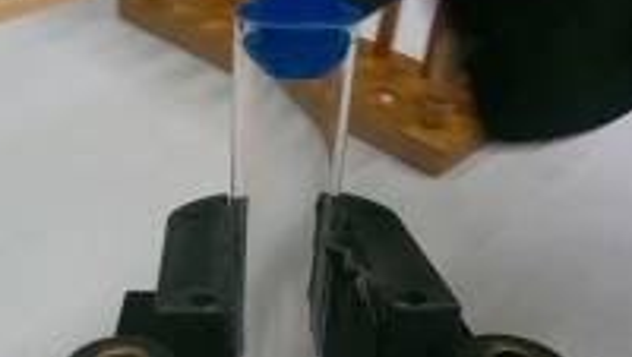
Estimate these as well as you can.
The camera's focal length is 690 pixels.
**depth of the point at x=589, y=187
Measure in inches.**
13.0

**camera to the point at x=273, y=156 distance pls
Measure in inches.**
3.0

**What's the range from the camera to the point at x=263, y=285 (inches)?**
3.3

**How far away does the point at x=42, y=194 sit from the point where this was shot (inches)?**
11.1

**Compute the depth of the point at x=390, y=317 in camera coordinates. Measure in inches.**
2.9

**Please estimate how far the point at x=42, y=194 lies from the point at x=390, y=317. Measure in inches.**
9.6

